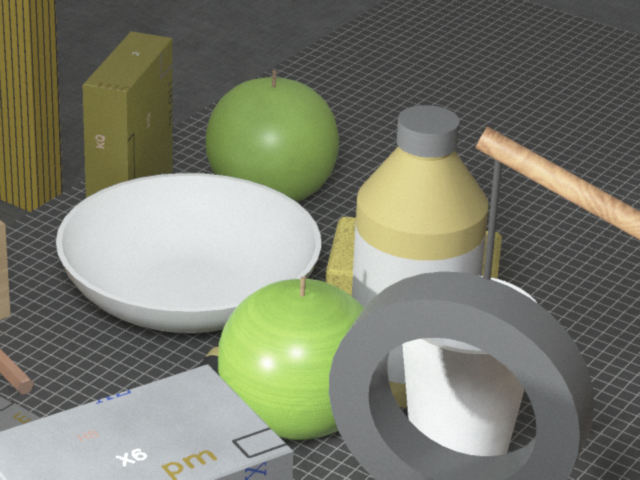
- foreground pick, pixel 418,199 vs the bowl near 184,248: Pixel 418,199.
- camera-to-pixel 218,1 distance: 291 centimetres.
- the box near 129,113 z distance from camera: 110 centimetres.
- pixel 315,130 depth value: 113 centimetres.
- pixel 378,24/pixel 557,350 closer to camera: Pixel 557,350.
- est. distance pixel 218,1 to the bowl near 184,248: 183 centimetres.
